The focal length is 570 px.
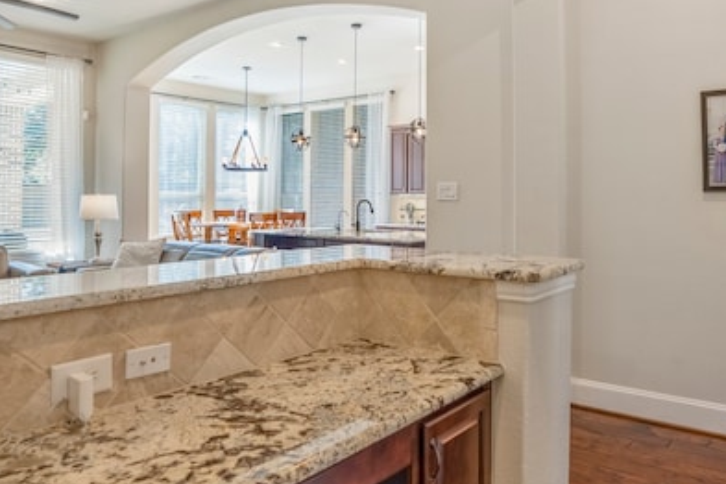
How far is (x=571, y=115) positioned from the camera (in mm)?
3028

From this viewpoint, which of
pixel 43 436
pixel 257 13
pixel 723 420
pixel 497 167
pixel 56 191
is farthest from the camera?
pixel 56 191

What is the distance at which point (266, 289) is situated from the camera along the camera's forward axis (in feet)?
5.11

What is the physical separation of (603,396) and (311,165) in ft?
23.1

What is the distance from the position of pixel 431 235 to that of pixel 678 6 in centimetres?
189

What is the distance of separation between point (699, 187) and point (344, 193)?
667 cm

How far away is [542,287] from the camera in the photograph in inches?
58.3

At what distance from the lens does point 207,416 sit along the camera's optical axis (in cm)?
121

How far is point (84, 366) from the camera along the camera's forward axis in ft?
4.06

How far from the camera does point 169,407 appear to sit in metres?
1.28

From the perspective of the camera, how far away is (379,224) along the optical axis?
327 inches

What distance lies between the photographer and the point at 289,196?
9876 mm

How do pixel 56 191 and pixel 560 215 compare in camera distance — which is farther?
pixel 56 191

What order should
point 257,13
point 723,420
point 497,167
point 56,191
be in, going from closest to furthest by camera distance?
point 723,420 → point 497,167 → point 257,13 → point 56,191

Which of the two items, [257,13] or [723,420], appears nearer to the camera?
[723,420]

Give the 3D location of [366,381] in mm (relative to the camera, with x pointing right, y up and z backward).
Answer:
(17, -332, -1397)

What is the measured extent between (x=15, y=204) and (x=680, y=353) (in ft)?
21.2

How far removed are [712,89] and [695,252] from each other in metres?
0.82

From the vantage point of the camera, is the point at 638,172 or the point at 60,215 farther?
the point at 60,215

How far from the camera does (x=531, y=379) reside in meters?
1.49

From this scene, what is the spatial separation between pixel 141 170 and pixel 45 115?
110cm

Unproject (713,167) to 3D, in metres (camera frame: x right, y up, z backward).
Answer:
(1.74, 0.37, -2.57)

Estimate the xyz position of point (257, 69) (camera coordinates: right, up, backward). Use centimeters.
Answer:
(-142, 242, -815)
